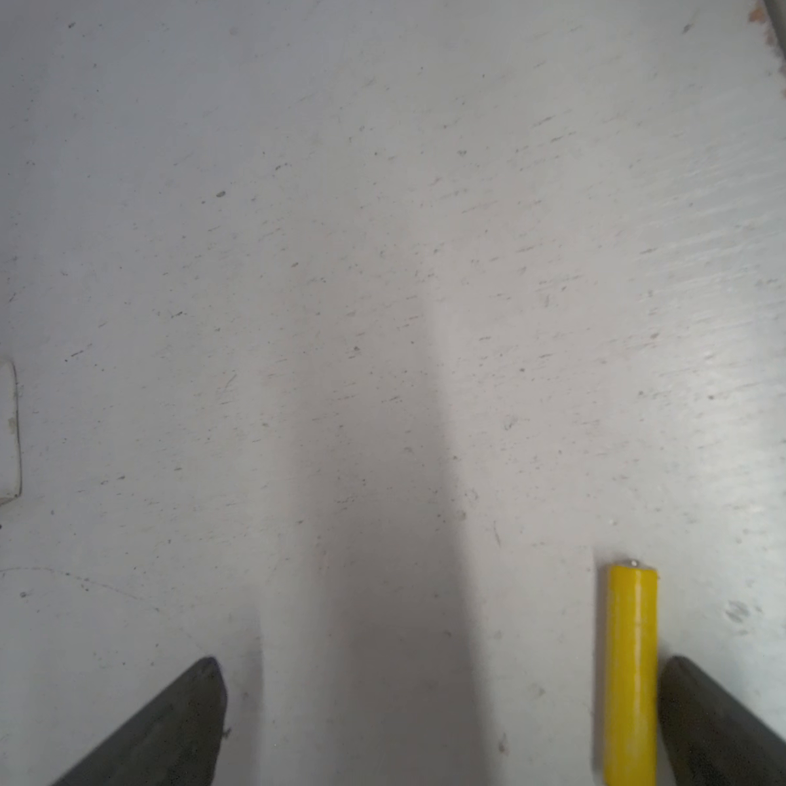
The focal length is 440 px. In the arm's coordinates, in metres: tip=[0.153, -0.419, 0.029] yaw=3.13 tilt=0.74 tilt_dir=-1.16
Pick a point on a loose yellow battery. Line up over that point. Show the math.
Loose yellow battery: at (631, 674)
Spot straight below the gripper: (453, 662)
Gap right in the picture ≈ 0.040 m
Gap up in the picture ≈ 0.002 m
Picture right, in the arm's axes = (cos(yaw), sin(yaw)) = (cos(3.13), sin(3.13)) = (-1.000, 0.012)
Picture up, in the arm's axes = (-sin(yaw), cos(yaw)) = (-0.012, -1.000)
Move = gap right · picture right + gap up · picture up = 0.040 · (-1.000, 0.012) + 0.002 · (-0.012, -1.000) = (-0.040, -0.002) m
Target = tip + move = (0.153, -0.419) + (-0.040, -0.002) = (0.113, -0.421) m
Distance to move = √((-0.040)² + (-0.002)²) = 0.040 m
Lined up already (within 0.02 m)? 0.040 ≥ 0.02, so no
